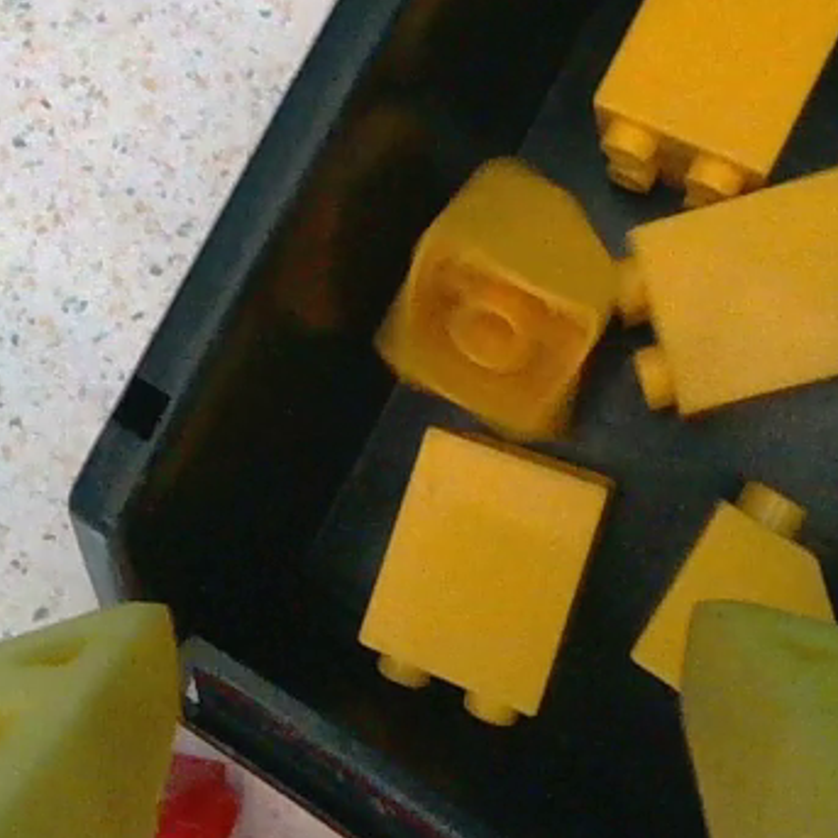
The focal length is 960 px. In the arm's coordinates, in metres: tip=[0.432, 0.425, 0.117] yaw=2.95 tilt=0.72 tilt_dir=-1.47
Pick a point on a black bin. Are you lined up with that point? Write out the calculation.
Black bin: at (277, 223)
Going straight down, the gripper lands at: (526, 595)
Error right in the picture ≈ -0.025 m
Error up in the picture ≈ 0.051 m
Picture right, in the arm's axes = (cos(yaw), sin(yaw)) = (cos(2.95), sin(2.95)) = (-0.982, 0.190)
Picture up, in the arm's axes = (-sin(yaw), cos(yaw)) = (-0.190, -0.982)
Move = error right × picture right + error up × picture up = -0.025 × (-0.982, 0.190) + 0.051 × (-0.190, -0.982) = (0.015, -0.055) m
Goal = tip + move = (0.432, 0.425) + (0.015, -0.055) = (0.447, 0.370) m
Distance to move = √(0.015² + (-0.055)²) = 0.057 m
Lined up (within 0.02 m)? 0.057 ≥ 0.02, so no
